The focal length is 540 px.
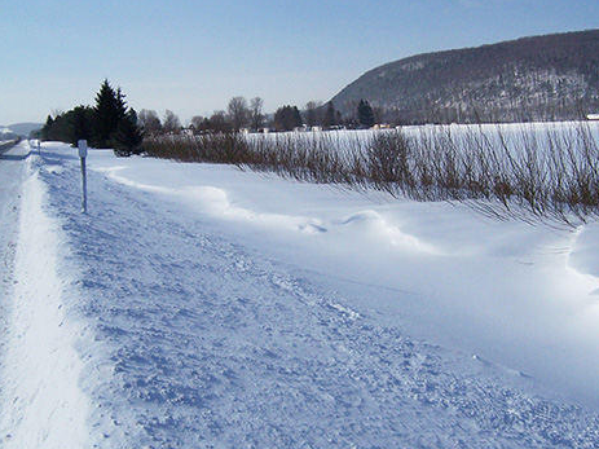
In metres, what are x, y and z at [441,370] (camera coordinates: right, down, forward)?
(1.16, 1.19, 4.54)

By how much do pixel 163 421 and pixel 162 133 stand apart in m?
42.7

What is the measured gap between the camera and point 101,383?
11.3 ft

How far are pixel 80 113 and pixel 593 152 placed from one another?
65023 mm

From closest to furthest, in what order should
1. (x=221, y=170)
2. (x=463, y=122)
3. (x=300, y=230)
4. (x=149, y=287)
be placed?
(x=149, y=287)
(x=300, y=230)
(x=463, y=122)
(x=221, y=170)

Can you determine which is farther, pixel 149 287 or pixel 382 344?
pixel 149 287

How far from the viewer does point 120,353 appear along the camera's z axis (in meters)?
3.89

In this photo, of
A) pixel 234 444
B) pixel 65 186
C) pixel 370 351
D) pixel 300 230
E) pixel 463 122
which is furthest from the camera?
pixel 65 186

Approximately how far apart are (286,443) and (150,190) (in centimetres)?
1762

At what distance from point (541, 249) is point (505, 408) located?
5.08m

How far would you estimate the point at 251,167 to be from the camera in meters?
26.7

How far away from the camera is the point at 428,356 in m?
4.83

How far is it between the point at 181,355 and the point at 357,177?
14247mm

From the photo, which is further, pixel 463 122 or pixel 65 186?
pixel 65 186

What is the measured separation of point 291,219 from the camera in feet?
38.2

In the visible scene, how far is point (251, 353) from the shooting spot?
4357 millimetres

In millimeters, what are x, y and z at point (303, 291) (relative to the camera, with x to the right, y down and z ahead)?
(43, 807, 6589)

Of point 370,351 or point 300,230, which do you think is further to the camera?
point 300,230

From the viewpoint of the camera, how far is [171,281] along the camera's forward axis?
639 cm

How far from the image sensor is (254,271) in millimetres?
7502

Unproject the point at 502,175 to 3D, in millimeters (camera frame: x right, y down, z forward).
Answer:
(4347, -1060, 11790)

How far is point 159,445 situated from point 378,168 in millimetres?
14720

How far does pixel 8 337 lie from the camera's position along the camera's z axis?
16.5 ft
